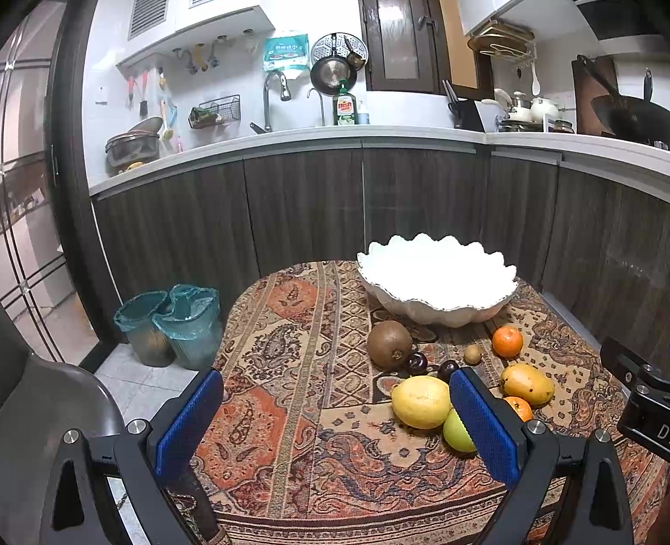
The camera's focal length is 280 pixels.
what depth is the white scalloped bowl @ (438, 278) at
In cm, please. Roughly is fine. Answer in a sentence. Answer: The range from the camera to the white scalloped bowl @ (438, 278) is 52 cm.
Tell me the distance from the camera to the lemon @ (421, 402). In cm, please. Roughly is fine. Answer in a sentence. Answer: The depth of the lemon @ (421, 402) is 22 cm.
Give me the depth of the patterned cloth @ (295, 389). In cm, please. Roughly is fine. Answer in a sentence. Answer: The distance between the lens and the patterned cloth @ (295, 389) is 30 cm.
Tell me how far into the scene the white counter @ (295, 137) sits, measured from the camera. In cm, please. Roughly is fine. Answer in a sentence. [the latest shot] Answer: The depth of the white counter @ (295, 137) is 80 cm.
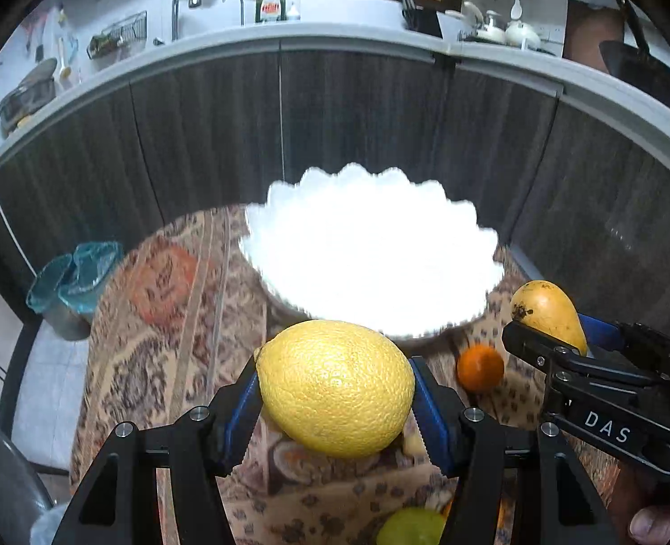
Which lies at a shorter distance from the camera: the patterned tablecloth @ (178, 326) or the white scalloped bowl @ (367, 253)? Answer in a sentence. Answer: Comparing the patterned tablecloth @ (178, 326) and the white scalloped bowl @ (367, 253), the smaller distance from the camera belongs to the patterned tablecloth.
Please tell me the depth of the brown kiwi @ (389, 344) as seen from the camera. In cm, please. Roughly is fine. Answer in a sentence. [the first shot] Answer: The distance from the camera to the brown kiwi @ (389, 344) is 31 cm.
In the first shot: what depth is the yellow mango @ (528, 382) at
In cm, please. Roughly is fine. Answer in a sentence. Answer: From where the picture was taken, the yellow mango @ (528, 382) is about 23 cm away.
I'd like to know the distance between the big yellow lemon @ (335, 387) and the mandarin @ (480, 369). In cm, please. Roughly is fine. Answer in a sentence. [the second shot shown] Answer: The distance separating the big yellow lemon @ (335, 387) and the mandarin @ (480, 369) is roughly 18 cm.
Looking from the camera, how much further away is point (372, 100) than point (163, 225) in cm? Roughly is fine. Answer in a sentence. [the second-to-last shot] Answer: Taking point (163, 225) as the reference, point (372, 100) is farther away by 24 cm.
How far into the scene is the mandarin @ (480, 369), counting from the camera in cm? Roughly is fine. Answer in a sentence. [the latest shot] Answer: The image puts the mandarin @ (480, 369) at a depth of 20 cm.
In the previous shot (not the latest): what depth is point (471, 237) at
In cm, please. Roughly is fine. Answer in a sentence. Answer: Point (471, 237) is at a depth of 93 cm.
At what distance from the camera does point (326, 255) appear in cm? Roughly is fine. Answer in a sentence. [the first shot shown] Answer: The distance from the camera to point (326, 255) is 99 cm.
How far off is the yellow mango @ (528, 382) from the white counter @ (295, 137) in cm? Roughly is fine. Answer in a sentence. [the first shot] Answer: Measured point to point, the white counter @ (295, 137) and the yellow mango @ (528, 382) are 86 cm apart.
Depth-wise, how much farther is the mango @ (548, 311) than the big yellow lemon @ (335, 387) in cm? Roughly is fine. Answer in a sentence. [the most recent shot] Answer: The range offset of the mango @ (548, 311) beyond the big yellow lemon @ (335, 387) is 4 cm.
